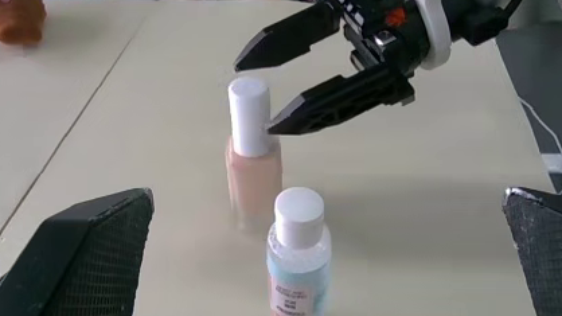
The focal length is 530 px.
Input: From this vantage point, how far off is the beige bottle at (252, 151) in mm?
Output: 318 mm
Input: Tell me the width of the beige bottle at (252, 151) in the real world. Use mm.
Output: 33 mm
